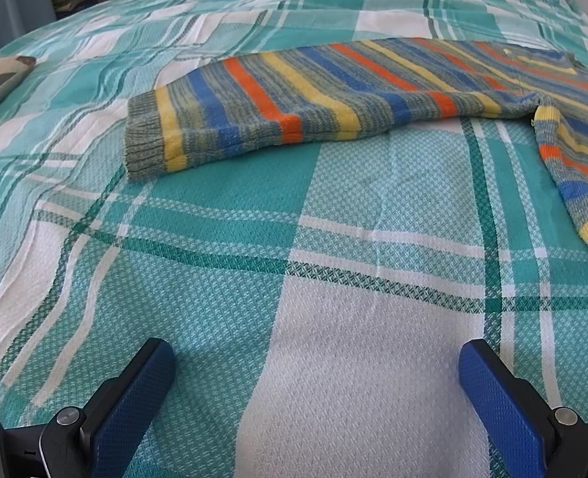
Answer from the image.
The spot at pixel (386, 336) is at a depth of 9.3 cm.
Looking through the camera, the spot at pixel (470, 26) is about 30.1 cm away.
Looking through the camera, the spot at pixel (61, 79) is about 27.4 cm away.
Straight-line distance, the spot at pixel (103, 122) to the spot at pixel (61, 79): 18.0 cm.
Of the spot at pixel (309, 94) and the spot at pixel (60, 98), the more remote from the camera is the spot at pixel (60, 98).
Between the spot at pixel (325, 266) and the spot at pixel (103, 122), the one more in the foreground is the spot at pixel (325, 266).
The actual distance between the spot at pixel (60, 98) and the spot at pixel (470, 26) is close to 43.8 cm.
